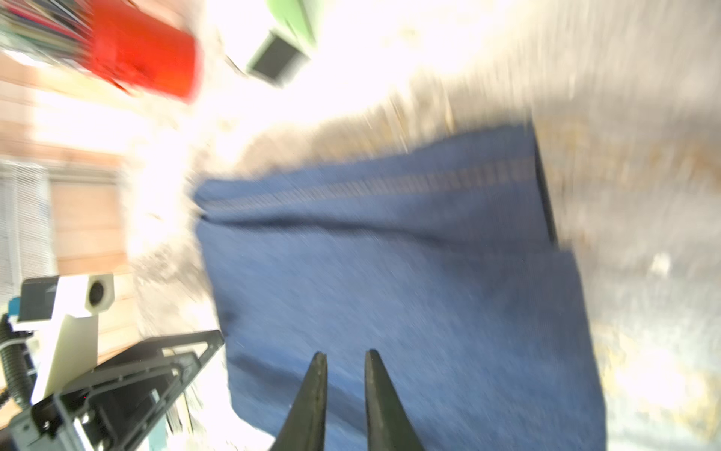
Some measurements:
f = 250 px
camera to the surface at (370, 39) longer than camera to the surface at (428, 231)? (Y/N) Y
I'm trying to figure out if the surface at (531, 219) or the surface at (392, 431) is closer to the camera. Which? The surface at (392, 431)
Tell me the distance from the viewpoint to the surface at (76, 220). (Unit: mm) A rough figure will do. Approximately 664 millimetres
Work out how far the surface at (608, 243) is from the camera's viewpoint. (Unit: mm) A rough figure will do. Approximately 121 millimetres
